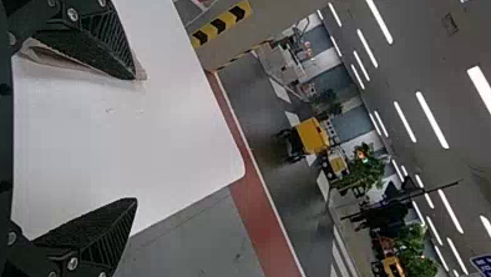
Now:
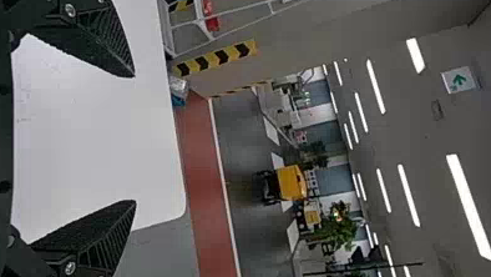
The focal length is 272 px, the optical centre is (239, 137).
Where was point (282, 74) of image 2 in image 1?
[280, 29]
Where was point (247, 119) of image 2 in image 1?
[254, 84]
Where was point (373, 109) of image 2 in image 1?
[379, 41]
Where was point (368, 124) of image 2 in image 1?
[376, 58]
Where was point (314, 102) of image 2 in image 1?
[316, 51]
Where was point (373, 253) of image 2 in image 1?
[406, 184]
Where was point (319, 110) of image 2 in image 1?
[322, 57]
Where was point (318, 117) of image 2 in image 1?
[323, 66]
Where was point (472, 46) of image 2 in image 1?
out of view
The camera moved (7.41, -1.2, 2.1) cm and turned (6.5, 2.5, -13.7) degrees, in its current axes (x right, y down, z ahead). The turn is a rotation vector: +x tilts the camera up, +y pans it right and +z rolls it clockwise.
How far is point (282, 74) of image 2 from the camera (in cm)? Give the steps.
Match in image 1: (280, 29)
Lens distortion: small
Corrected for the turn = (280, 29) rotated by (-6.5, -2.5, 13.7) degrees = (287, 74)
Parallax in x = 287 - 282 = 5 px, too small to triangulate
Depth by eye ≈ 288.8 cm
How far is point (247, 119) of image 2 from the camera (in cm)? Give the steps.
Match in image 1: (254, 84)
Lens distortion: small
Corrected for the turn = (254, 84) rotated by (-6.5, -2.5, 13.7) degrees = (250, 119)
Parallax in x = 250 - 247 = 3 px, too small to triangulate
Depth by eye ≈ 521.1 cm
